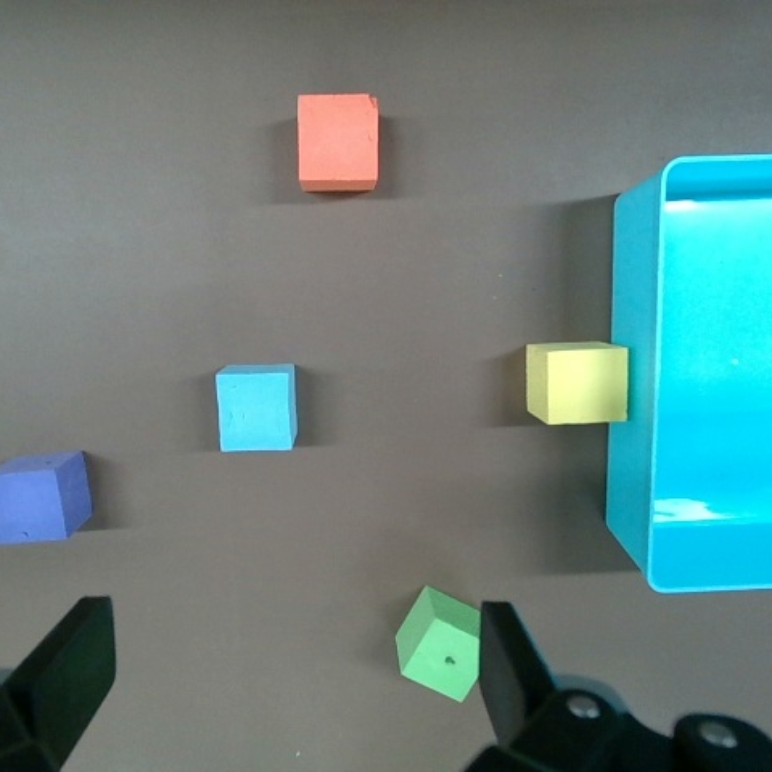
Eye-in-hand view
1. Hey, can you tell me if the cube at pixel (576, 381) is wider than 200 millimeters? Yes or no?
no
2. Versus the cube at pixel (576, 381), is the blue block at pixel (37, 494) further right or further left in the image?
left
